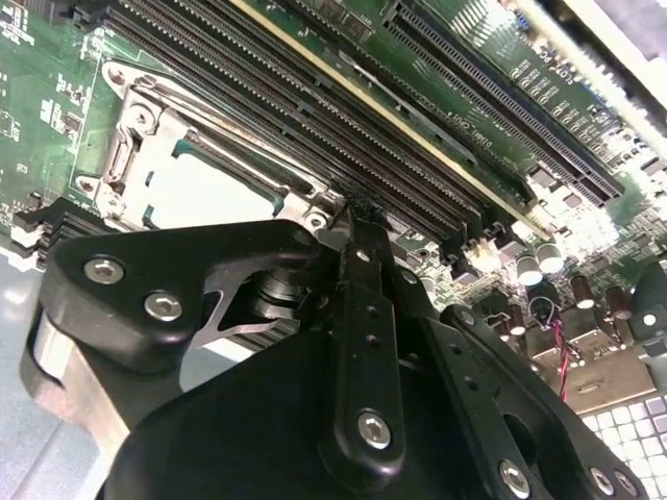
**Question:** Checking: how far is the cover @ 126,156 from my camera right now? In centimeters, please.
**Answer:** Around 14.8 centimeters.

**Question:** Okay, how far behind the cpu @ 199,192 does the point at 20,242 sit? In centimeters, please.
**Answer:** 2.3 centimeters, approximately.

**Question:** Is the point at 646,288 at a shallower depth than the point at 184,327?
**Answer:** No

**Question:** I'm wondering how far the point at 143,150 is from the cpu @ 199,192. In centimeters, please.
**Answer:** Around 2.3 centimeters, point to point.

